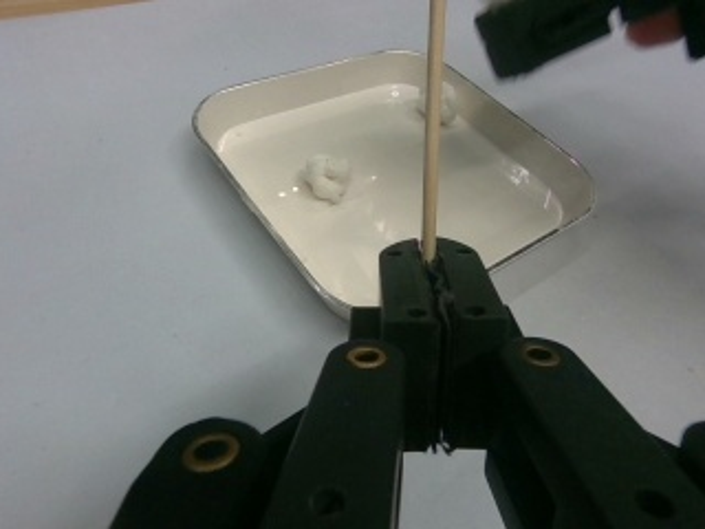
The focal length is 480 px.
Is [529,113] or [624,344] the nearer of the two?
[624,344]

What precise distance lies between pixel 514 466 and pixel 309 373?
107mm

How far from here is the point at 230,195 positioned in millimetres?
218

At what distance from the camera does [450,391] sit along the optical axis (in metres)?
0.079

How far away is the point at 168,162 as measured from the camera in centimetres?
22.8

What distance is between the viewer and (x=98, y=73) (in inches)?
10.51

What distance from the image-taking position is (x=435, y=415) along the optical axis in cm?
8.1

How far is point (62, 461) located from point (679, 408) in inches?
8.25

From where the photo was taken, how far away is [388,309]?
8.2 cm

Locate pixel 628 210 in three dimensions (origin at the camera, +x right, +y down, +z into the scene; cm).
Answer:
(14.4, -2.8, 24.0)

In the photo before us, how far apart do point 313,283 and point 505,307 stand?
0.096 m

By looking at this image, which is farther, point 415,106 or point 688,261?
point 415,106

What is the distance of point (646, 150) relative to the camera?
0.276m

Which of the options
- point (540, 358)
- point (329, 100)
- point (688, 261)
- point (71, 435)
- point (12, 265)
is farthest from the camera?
point (329, 100)

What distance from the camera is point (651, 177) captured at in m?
0.260

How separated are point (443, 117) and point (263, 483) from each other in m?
0.245

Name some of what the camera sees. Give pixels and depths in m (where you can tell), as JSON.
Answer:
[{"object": "tray", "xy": [243, 104], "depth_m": 0.242}, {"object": "skewer", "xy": [432, 133]}]

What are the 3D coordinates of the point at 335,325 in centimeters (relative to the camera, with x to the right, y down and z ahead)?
(-0.6, 2.3, 18.1)
